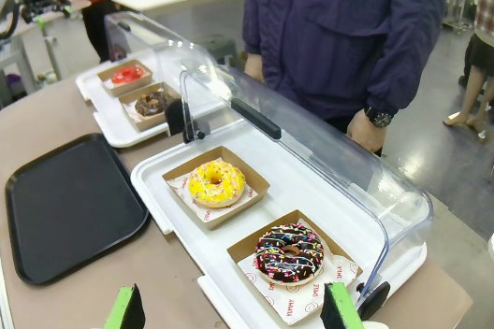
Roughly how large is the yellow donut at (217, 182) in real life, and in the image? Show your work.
Real span ≈ 9.1 cm
Edge pixels: (189, 184), (244, 184)
Apparent span = 244 − 189 = 55 px
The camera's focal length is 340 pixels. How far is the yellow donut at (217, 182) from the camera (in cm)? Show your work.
Depth = focal length × real span ÷ apparent span = 340 × 9.1 ÷ 55 = 56.3 cm
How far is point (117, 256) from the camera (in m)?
0.49
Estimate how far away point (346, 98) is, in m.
0.74
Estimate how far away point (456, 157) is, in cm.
190.1
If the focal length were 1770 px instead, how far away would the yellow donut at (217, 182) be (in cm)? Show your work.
Depth = focal length × real span ÷ apparent span = 1770 × 9.1 ÷ 55 = 292.9 cm
